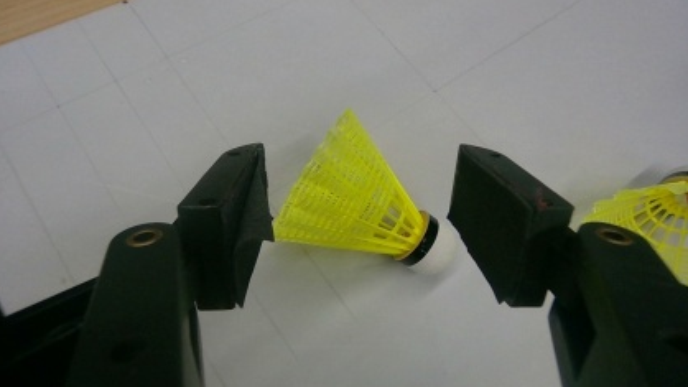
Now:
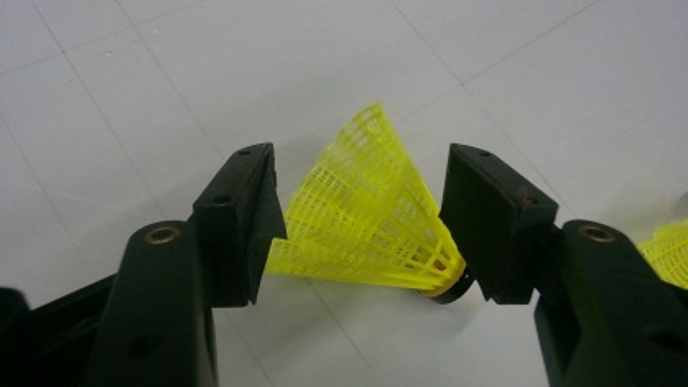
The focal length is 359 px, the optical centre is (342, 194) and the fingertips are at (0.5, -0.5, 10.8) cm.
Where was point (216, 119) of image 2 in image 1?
[232, 127]
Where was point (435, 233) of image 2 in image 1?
[397, 205]
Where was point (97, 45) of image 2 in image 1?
[140, 74]
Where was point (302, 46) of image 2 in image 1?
[300, 67]
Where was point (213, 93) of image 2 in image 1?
[229, 107]
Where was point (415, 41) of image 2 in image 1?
[395, 57]
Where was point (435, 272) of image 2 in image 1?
[401, 238]
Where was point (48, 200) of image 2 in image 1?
[108, 192]
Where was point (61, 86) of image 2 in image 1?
[114, 107]
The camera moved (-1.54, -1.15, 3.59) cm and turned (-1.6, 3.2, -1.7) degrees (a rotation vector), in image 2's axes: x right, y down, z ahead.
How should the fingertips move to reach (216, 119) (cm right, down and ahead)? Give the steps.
Match in image 1: (232, 127)
Lens distortion: small
With the camera's turn undone = (232, 127) rotated by (1.6, -3.2, 1.7) degrees = (211, 112)
Shift in y = 112 - 119 = -7 px, too small to triangulate
Depth ≈ 15.3 cm
Right of the camera = (x - centre x) * depth / focal length = (216 - 342) * 15.3 / 359 = -5.4 cm
Down from the camera = (y - centre y) * depth / focal length = (119 - 194) * 15.3 / 359 = -3.2 cm
From the fingertips = (right, down, depth) - fingertips = (-5.4, -3.2, 15.3) - (0.5, -0.5, 10.8) = (-5.9, -2.7, 4.5) cm
Is that point where the fingertips would close? no
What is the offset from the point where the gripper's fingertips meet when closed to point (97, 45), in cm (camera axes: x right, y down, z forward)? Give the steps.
Match in image 1: (140, 74)
Lens distortion: small
With the camera's turn undone = (140, 74) rotated by (1.6, -3.2, 1.7) degrees = (114, 52)
Shift in x = 114 - 97 = 17 px
Pixels from centre = 114 - 342 = -228 px
Depth = (focal length * move right - pixels from centre * move ahead) / shift = (359 * (-1.54) - (-228) * 3.59) / 17 = (-552.86 - (-818.52)) / 17 = 265.66 / 17 = 15.6 cm
Right of the camera ≈ -10.8 cm
Down from the camera ≈ -6.6 cm
From the fingertips = (right, down, depth) - fingertips = (-10.8, -6.6, 15.6) - (0.5, -0.5, 10.8) = (-11.3, -6.1, 4.8) cm
Is that point where the fingertips would close? no
